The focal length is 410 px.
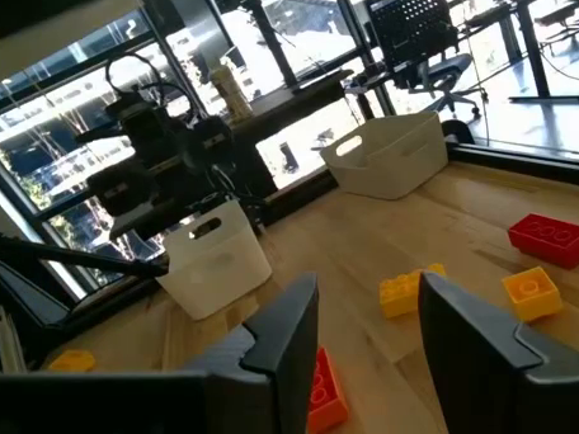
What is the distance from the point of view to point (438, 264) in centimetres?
37.6

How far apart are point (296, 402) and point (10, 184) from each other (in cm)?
369.8

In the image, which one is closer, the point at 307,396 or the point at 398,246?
the point at 307,396

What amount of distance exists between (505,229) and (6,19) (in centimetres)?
347.6

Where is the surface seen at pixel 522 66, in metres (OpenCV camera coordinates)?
(1.982, -1.284, 3.297)

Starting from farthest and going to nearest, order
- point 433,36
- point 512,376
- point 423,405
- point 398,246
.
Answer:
point 433,36 → point 398,246 → point 423,405 → point 512,376

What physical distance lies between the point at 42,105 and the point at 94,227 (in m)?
0.992

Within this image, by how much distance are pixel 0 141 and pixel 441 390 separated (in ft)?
12.074

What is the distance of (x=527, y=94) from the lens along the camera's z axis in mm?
3107

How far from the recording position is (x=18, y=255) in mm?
697

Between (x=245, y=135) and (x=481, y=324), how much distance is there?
1093mm

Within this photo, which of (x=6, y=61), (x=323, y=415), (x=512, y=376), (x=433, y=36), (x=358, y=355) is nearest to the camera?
(x=512, y=376)

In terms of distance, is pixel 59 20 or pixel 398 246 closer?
pixel 398 246

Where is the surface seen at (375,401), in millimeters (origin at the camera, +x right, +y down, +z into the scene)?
(64, 138, 301)

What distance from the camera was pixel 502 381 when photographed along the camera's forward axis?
61 millimetres

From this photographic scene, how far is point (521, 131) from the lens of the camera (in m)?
2.614

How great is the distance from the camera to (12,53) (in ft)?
9.686

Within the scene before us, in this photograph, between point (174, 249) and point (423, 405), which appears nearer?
point (423, 405)

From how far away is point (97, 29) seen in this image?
3038mm

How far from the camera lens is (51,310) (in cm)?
80.0

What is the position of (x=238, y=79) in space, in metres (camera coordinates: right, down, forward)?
(-0.143, -0.394, 1.200)

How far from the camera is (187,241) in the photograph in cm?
67.8

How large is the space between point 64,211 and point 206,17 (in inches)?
78.89
